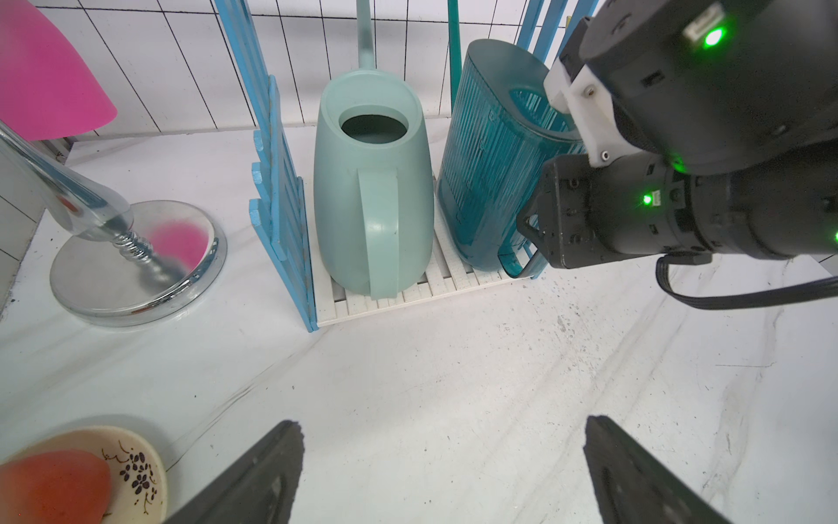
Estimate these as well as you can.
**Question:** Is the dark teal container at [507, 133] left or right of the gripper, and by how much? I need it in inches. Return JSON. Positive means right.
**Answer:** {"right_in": 2.4}

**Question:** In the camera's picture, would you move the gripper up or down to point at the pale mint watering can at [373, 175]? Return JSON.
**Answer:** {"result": "up"}

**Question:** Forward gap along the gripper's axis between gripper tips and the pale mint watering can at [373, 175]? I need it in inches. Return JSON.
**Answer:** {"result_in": 6.1}

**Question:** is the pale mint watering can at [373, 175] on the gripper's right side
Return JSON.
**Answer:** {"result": false}

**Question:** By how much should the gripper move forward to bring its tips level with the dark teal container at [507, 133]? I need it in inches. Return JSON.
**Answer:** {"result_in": 7.0}

